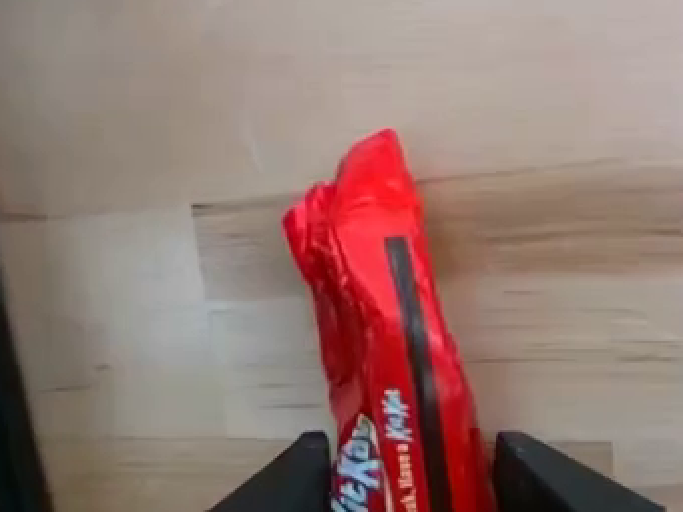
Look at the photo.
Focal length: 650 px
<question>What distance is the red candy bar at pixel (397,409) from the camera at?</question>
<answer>I'd estimate 8.7 cm.</answer>
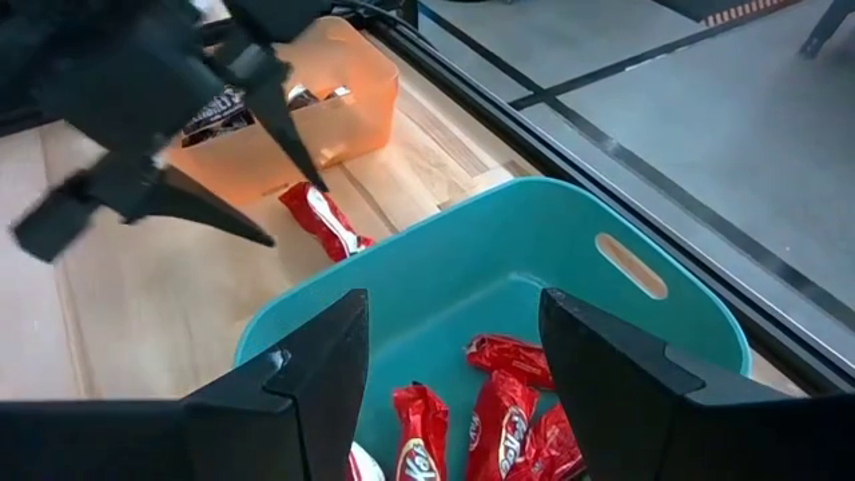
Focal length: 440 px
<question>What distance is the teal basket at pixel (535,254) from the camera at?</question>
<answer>I'd estimate 28.4 cm.</answer>
